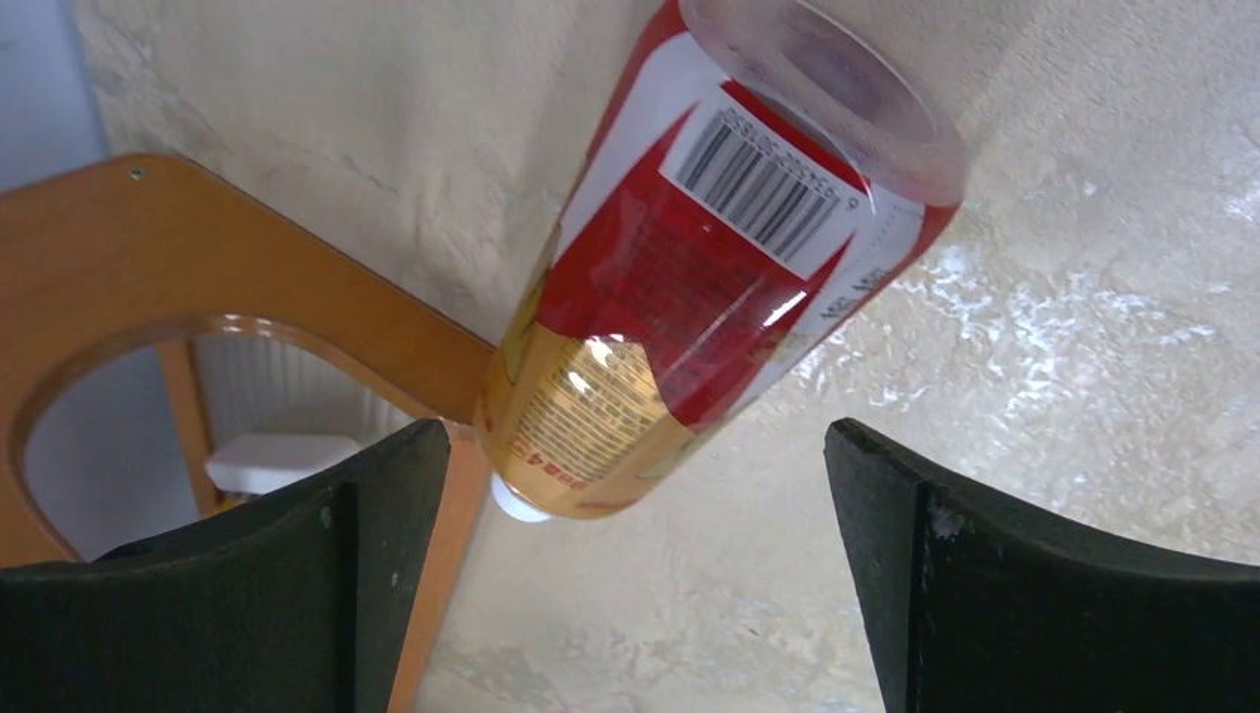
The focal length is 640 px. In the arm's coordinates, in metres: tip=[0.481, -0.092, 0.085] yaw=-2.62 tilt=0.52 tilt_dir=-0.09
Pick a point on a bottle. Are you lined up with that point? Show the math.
Bottle: at (767, 192)
Going straight down, the gripper lands at: (644, 421)
Error right in the image: about 0.025 m
Error up in the image: about 0.061 m
Image right, in the arm's axes = (cos(yaw), sin(yaw)) = (cos(-2.62), sin(-2.62)) = (-0.867, -0.498)
Image up, in the arm's axes = (-sin(yaw), cos(yaw)) = (0.498, -0.867)
Move = error right * image right + error up * image up = 0.025 * (-0.867, -0.498) + 0.061 * (0.498, -0.867) = (0.009, -0.065) m
New position = tip + move = (0.481, -0.092) + (0.009, -0.065) = (0.490, -0.157) m
Length of the move = sqrt(0.009^2 + (-0.065)^2) = 0.066 m
Lined up (within 0.02 m)? 0.066 >= 0.02, so no
